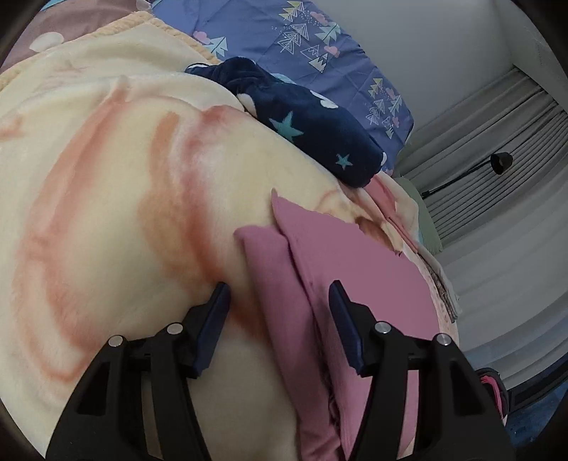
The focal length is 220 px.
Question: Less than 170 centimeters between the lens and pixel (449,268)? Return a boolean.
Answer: true

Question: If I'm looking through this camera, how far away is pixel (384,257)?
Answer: Close to 27 centimeters.

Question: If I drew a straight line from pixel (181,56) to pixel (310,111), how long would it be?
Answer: Straight line: 26 centimeters.

